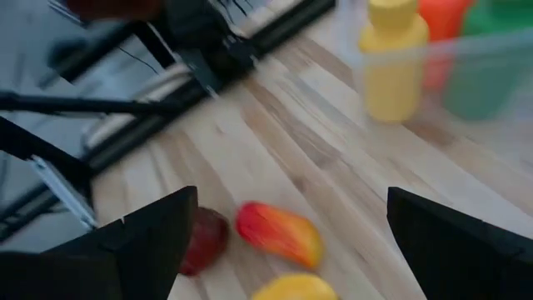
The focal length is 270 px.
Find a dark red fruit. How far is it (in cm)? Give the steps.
Pixel: (210, 237)
Endpoints: (198, 272), (216, 212)
Apparent span = √((216 − 198)² + (272 − 212)²) = 63 px
Physical span ≈ 7.7 cm
Depth = focal length × physical span ÷ apparent span = 270 × 7.7 ÷ 63 = 33.0 cm
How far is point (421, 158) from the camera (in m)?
0.351
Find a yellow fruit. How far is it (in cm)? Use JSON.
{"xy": [296, 287], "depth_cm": 27.8}
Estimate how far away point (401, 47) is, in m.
0.282
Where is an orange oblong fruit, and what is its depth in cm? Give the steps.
Pixel: (278, 232)
Endpoints: (237, 216), (323, 249)
Apparent span = √((323 − 237)² + (249 − 216)²) = 92 px
Physical span ≈ 11.1 cm
Depth = focal length × physical span ÷ apparent span = 270 × 11.1 ÷ 92 = 32.6 cm
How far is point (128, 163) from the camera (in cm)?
54.2
